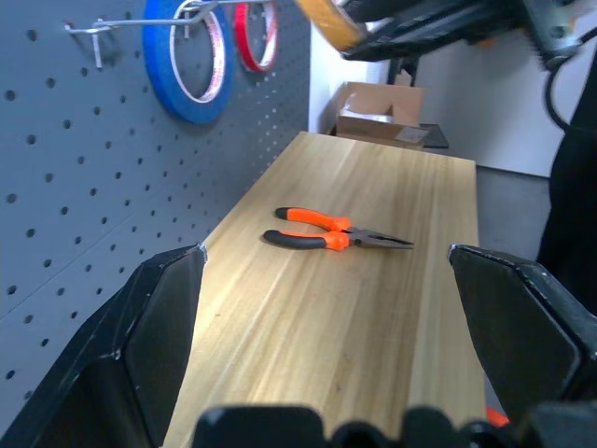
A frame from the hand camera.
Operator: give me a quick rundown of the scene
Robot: A wooden workbench runs alongside a grey pegboard, with orange-and-black handled pliers lying on it. Blue and red tape rolls hang from a hook on the board, and there's cardboard in the background. Dark gripper fingers frame the view, and part of some blurry black and orange equipment shows at the top right.
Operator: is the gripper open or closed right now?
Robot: Open, fingers apart
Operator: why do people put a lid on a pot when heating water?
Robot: It traps heat and steam, so the water boils sooner.
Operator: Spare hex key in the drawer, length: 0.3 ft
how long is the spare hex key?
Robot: The spare hex key is 0.3 ft long.
Operator: From where this photo was taken, how far away is the pliers at (335, 233) in cm?
Robot: 41.2
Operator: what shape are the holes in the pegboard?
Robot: They're small and round.
